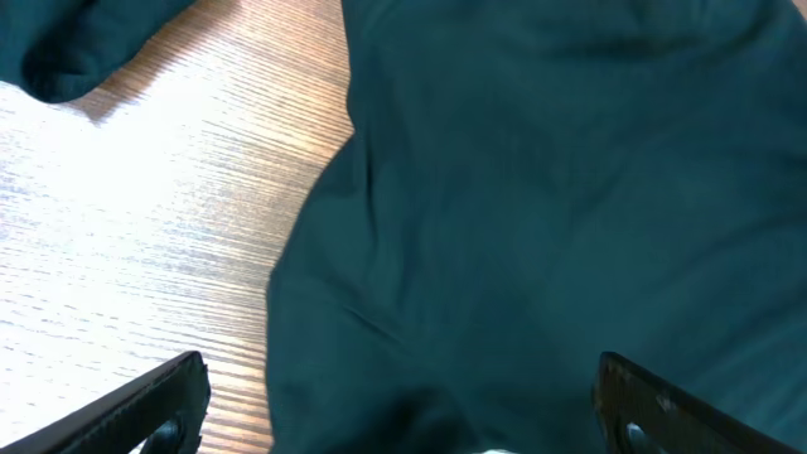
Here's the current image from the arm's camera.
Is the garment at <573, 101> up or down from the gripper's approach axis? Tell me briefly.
It's up.
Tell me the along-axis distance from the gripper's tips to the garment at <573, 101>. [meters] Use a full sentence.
The forward distance from the fingertips along the gripper's axis to the garment at <573, 101> is 0.231 m.
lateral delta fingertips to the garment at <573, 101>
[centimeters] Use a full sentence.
Measured sideways from the fingers, the position of the garment at <573, 101> is 12.1 cm to the right.
